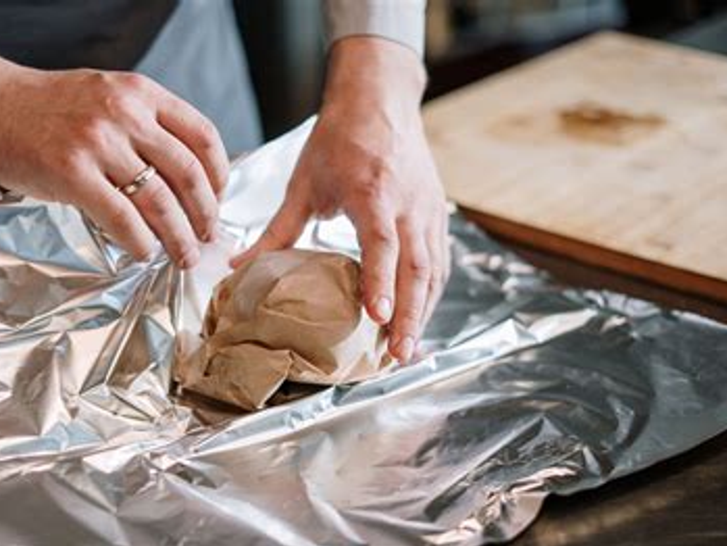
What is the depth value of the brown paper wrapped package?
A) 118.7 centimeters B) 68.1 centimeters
A)
